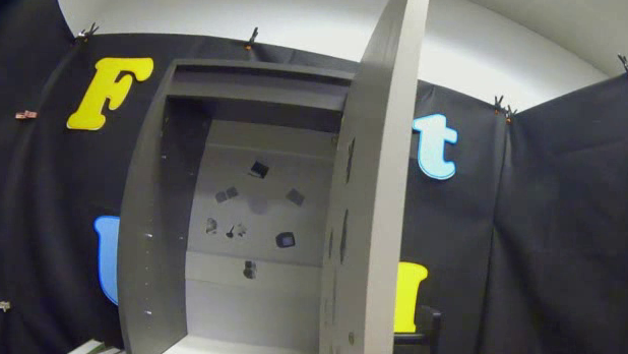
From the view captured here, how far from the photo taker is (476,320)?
43.13 inches

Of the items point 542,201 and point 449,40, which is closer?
point 542,201

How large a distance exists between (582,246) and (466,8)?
1486 millimetres

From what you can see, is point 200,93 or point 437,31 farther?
point 437,31

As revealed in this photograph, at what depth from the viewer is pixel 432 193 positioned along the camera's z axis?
1151 mm

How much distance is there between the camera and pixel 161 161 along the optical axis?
0.615m

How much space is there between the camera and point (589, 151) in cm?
71.6

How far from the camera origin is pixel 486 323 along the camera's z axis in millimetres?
1063

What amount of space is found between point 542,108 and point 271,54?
99.4cm

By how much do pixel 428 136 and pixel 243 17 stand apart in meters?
0.924

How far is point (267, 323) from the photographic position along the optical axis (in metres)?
0.735

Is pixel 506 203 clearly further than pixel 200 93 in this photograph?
Yes

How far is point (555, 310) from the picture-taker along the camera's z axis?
29.04 inches

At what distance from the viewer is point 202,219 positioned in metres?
0.794

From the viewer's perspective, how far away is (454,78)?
4.259 feet

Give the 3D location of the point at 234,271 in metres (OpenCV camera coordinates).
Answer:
(-0.205, 0.243, 0.765)

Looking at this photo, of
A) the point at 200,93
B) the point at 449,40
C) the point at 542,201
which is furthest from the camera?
the point at 449,40

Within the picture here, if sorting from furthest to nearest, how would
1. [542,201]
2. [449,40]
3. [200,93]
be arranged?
[449,40] → [542,201] → [200,93]

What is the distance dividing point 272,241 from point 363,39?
0.970 meters

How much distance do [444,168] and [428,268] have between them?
429 mm

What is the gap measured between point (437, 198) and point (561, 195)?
451 millimetres

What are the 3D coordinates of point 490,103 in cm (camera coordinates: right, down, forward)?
(73.3, -39.5, 127.9)

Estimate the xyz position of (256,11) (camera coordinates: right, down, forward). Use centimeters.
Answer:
(-30.1, -75.5, 119.4)
